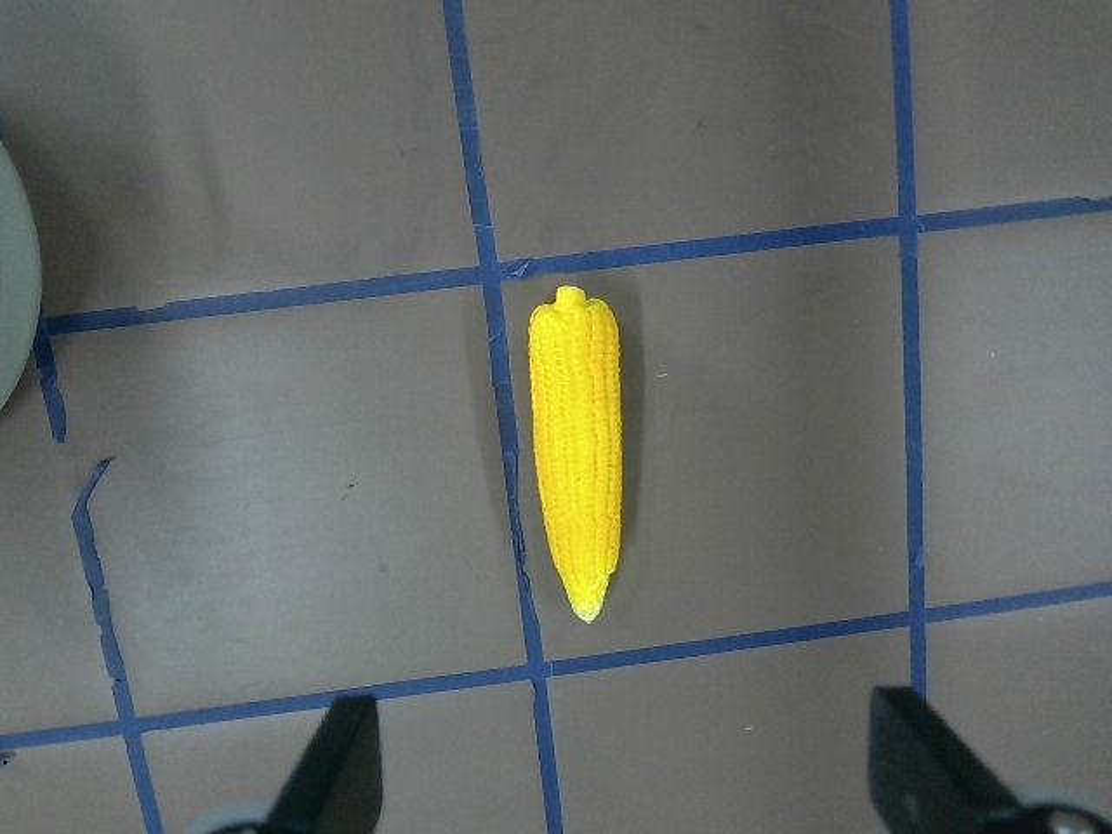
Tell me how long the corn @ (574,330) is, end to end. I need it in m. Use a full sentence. In the real world, the longest dimension of the corn @ (574,330) is about 0.187 metres.
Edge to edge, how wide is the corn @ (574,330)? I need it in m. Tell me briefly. The corn @ (574,330) is approximately 0.045 metres in width.
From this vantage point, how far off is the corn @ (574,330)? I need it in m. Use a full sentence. The photo places the corn @ (574,330) at a depth of 0.410 metres.
